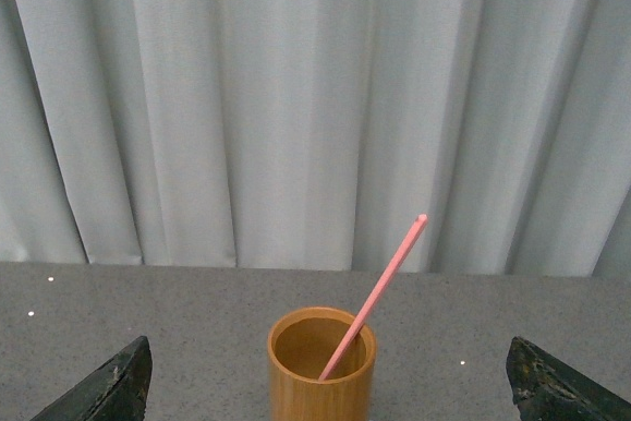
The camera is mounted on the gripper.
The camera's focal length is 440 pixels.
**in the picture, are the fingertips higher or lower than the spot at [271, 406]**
Higher.

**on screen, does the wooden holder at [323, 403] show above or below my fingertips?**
Below.

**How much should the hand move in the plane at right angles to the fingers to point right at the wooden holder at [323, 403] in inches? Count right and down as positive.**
[+0.7, +6.5]

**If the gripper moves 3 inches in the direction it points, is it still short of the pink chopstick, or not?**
Yep.

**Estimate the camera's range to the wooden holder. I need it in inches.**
11.5

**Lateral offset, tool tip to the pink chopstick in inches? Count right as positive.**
+2.2

